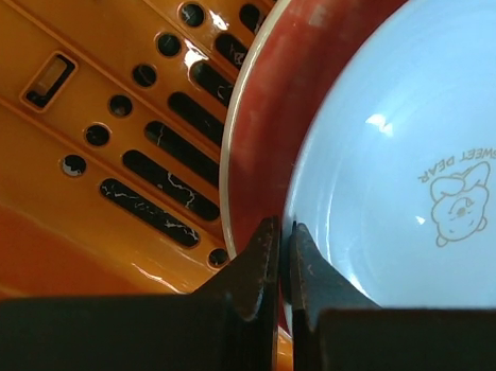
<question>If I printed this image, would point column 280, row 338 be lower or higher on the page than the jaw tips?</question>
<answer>lower</answer>
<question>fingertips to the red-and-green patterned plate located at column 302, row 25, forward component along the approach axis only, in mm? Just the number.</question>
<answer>48</answer>
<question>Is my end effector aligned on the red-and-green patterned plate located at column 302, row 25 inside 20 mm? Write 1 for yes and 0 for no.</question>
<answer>0</answer>
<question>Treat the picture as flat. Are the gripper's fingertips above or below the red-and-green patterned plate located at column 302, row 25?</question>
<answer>below</answer>
